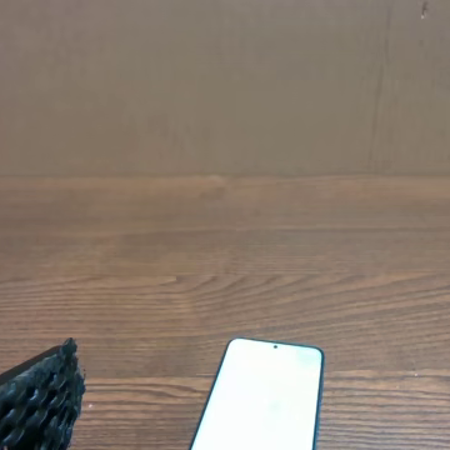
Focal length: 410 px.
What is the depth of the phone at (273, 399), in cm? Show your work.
Physical size: about 7.4 cm
Edge pixels: (211, 393), (319, 404)
Size in the image = sqrt((319 - 211)^2 + (404 - 393)^2) = 109 px
Depth = focal length * physical size / size in the image = 410 * 7.4 / 109 = 27.8 cm
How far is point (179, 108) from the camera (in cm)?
57.6
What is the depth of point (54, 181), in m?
0.60
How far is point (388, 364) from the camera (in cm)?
31.1
